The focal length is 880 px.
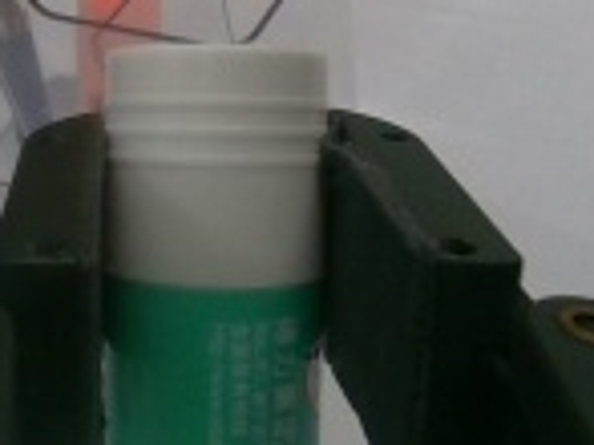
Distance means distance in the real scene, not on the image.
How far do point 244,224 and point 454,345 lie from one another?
0.022 m

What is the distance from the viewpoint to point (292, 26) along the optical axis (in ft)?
0.687

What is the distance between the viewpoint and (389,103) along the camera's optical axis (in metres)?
0.299

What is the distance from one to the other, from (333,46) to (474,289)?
0.174 meters

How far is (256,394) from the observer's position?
0.282 feet

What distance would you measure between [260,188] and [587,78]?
23.5cm

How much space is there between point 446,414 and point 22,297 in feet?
0.118

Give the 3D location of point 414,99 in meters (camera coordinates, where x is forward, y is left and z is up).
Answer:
(0.298, -0.037, 0.041)

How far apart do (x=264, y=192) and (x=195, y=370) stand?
0.71 inches

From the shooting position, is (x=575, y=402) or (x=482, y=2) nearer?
(x=575, y=402)

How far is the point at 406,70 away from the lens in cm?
30.9

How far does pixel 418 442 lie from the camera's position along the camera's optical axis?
7.8 centimetres

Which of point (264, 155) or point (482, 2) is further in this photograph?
point (482, 2)

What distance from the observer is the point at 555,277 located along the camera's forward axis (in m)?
0.250

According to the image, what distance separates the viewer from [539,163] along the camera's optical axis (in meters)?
0.275

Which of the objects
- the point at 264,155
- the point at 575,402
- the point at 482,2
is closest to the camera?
the point at 575,402

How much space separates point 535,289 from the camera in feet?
0.814

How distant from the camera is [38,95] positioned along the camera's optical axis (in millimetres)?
238

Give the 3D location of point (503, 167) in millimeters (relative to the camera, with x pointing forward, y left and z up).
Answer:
(276, -60, 17)

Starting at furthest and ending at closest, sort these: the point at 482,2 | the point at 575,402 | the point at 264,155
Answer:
1. the point at 482,2
2. the point at 264,155
3. the point at 575,402

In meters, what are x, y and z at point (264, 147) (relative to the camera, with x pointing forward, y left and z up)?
(0.086, 0.003, 0.007)

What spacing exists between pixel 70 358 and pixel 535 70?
257mm
